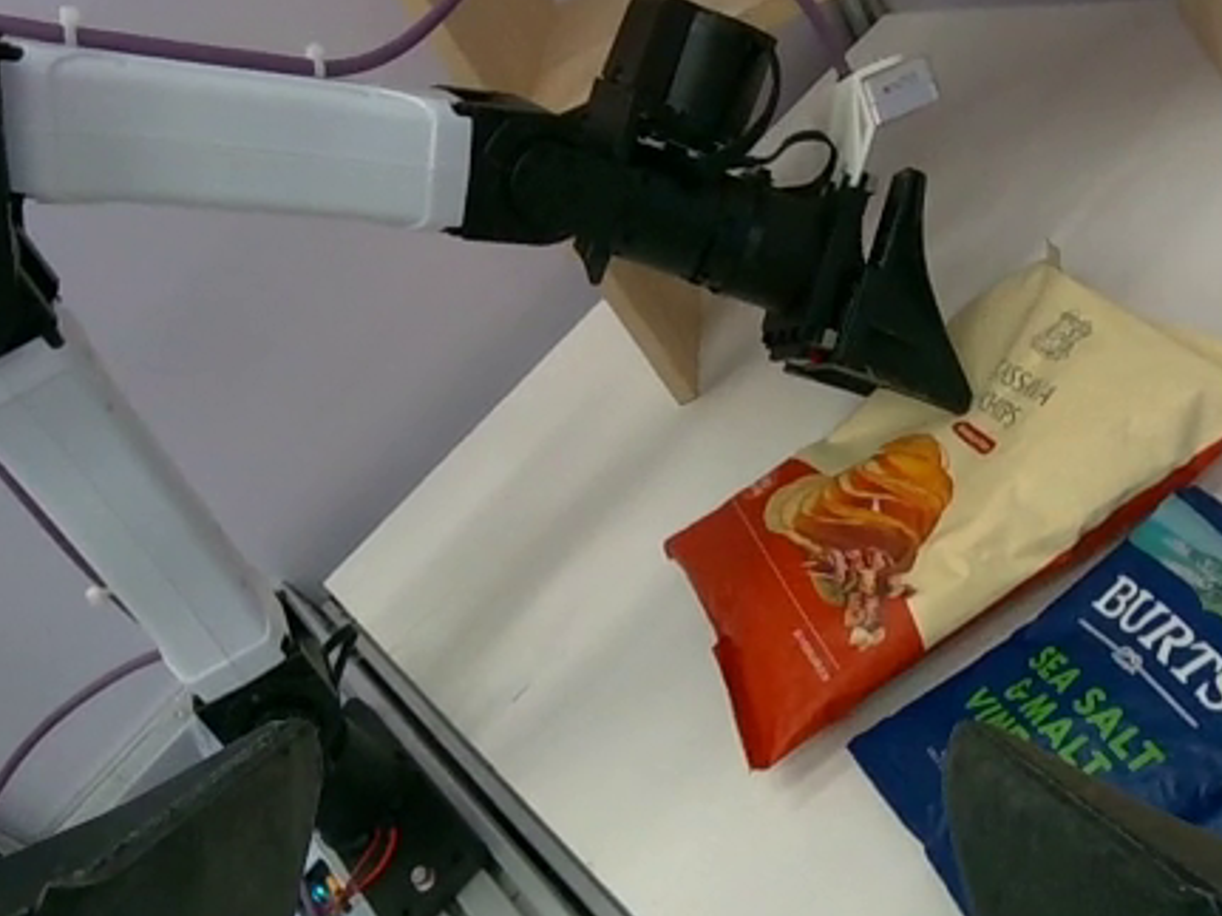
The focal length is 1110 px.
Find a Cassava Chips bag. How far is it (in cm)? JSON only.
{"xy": [908, 520], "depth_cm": 54.1}
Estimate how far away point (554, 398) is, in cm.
87.6
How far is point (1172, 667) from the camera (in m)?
0.435
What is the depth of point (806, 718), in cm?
51.3
